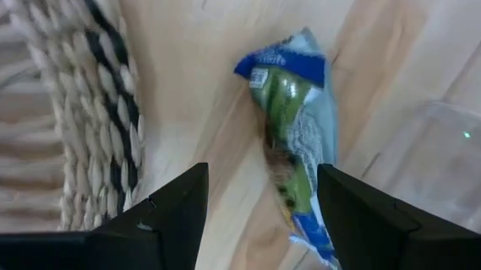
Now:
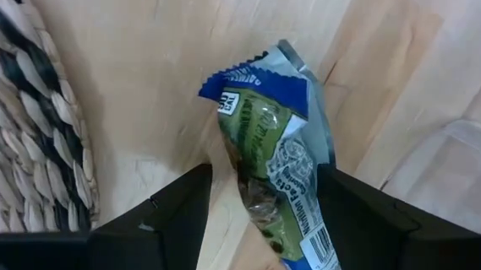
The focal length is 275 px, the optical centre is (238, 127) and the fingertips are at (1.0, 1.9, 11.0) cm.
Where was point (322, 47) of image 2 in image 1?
[330, 37]
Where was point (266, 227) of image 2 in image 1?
[283, 184]
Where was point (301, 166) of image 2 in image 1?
[311, 136]
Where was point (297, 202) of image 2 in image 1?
[309, 165]
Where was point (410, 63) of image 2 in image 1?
[400, 53]
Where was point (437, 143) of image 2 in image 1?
[421, 122]
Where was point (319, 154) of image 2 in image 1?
[326, 126]
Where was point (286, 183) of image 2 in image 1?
[300, 149]
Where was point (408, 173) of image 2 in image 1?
[397, 147]
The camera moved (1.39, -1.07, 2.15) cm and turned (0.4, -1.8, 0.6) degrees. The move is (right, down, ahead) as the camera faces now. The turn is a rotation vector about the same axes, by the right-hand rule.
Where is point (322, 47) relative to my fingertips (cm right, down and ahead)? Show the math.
In image 1: (330, 37)
Lens distortion: small
Without the rotation = (330, 37) rotated by (-0.4, 1.8, -0.6) degrees = (339, 37)
Disparity in x = 339 − 322 = 17 px
Pixels from centre = 339 − 238 = 101 px
Depth = (focal length × move right − pixels from centre × move ahead) / disparity = (275 × 1.39 − 101 × 2.15) / 17 = (382.25 − 217.15) / 17 = 165.1 / 17 = 9.7 cm
Right of the camera = (x − centre x) × depth / focal length = (322 − 238) × 9.7 / 275 = 3.0 cm
Down from the camera = (y − centre y) × depth / focal length = (47 − 127) × 9.7 / 275 = -2.8 cm
Offset = (right, down, depth) − fingertips = (3.0, -2.8, 9.7) − (1.0, 1.9, 11.0) = (2.0, -4.7, -1.3) cm
Would the fingertips close on that exact spot? no
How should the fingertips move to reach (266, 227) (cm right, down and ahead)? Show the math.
In image 1: (283, 184)
Lens distortion: small
Without the rotation = (283, 184) rotated by (-0.4, 1.8, -0.6) degrees = (293, 186)
Disparity in y = 186 − 227 = -41 px
Pixels from centre = 186 − 127 = 59 px
Depth = (focal length × move down − pixels from centre × move ahead) / disparity = (275 × (-1.07) − 59 × 2.15) / (-41) = (-294.25 − 126.85) / (-41) = -421.1 / (-41) = 10.3 cm
Right of the camera = (x − centre x) × depth / focal length = (266 − 238) × 10.3 / 275 = 1.0 cm
Down from the camera = (y − centre y) × depth / focal length = (227 − 127) × 10.3 / 275 = 3.7 cm
Offset = (right, down, depth) − fingertips = (1.0, 3.7, 10.3) − (1.0, 1.9, 11.0) = (0.0, 1.8, -0.7) cm
Would the fingertips close on that exact spot? maybe
